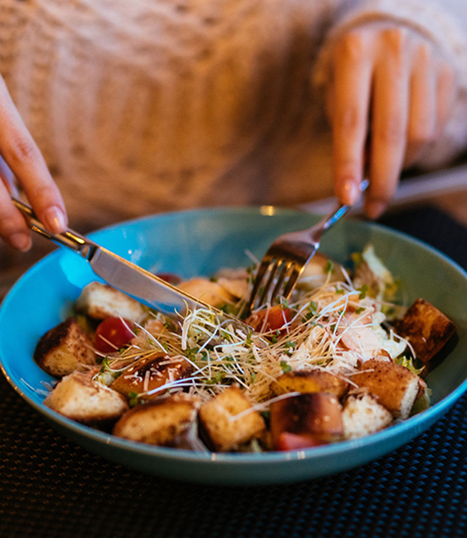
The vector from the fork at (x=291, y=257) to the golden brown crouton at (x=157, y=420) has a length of 13.3cm.
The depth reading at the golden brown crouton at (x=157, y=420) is 28.3cm.
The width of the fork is 2.1cm.
